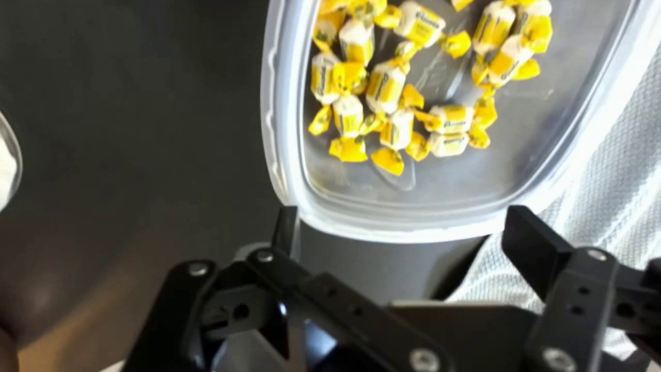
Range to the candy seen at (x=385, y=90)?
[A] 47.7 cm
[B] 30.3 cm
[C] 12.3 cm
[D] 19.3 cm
D
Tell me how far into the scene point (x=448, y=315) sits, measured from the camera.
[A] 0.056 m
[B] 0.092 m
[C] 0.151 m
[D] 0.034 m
B
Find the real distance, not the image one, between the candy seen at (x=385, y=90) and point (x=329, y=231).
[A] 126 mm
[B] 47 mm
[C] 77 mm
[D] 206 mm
C
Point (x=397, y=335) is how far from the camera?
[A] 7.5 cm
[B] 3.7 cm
A
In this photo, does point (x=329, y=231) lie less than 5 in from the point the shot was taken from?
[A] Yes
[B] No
B
